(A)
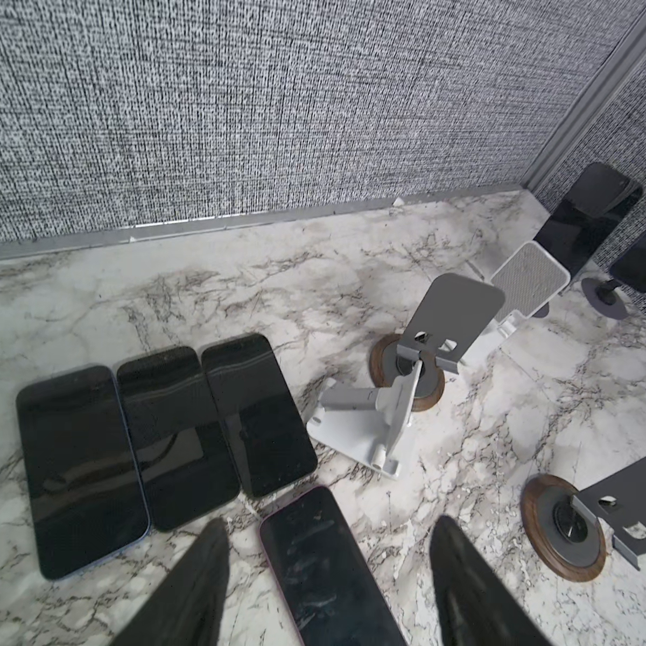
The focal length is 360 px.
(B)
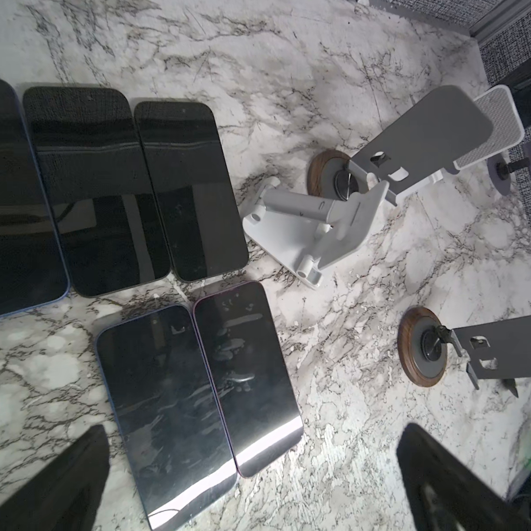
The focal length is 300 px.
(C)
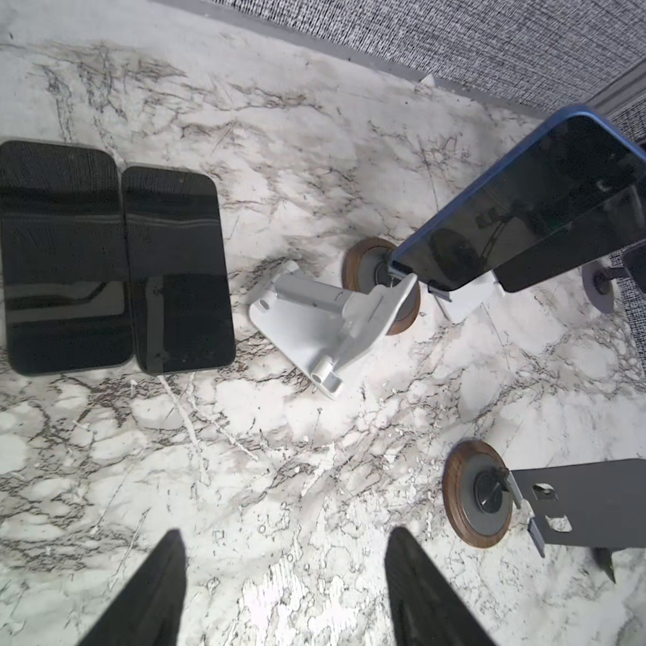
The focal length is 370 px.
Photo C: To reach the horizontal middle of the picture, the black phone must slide right.
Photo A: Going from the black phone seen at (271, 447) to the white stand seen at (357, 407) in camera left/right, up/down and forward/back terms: 7.9cm right, 3.7cm up and 0.8cm back.
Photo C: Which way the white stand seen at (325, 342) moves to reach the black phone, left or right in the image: left.
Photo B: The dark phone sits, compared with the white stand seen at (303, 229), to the left in the photo.
